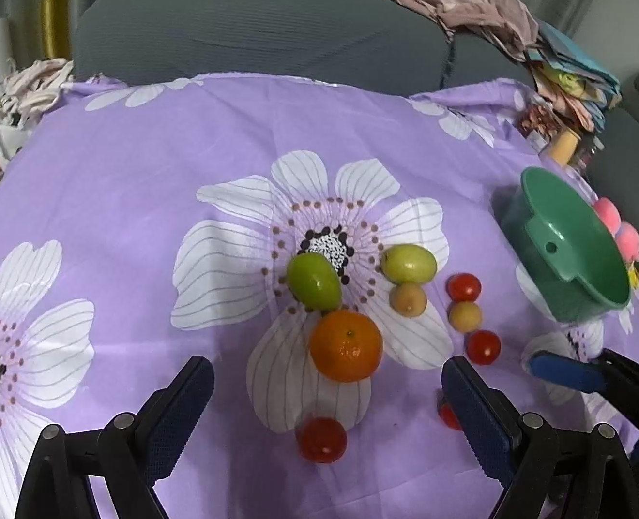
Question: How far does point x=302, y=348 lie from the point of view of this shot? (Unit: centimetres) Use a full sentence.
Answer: Point x=302, y=348 sits 19.4 centimetres from the camera.

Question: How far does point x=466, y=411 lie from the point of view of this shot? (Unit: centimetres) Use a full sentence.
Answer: Point x=466, y=411 sits 8.0 centimetres from the camera.

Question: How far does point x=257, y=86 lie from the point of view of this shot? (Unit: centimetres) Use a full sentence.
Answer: Point x=257, y=86 sits 40.3 centimetres from the camera.

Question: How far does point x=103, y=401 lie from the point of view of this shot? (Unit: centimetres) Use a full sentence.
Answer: Point x=103, y=401 sits 13.5 centimetres from the camera.

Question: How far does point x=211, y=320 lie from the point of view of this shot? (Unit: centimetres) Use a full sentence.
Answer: Point x=211, y=320 sits 16.2 centimetres from the camera.

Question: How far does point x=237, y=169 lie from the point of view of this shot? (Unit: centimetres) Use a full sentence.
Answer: Point x=237, y=169 sits 26.5 centimetres from the camera.

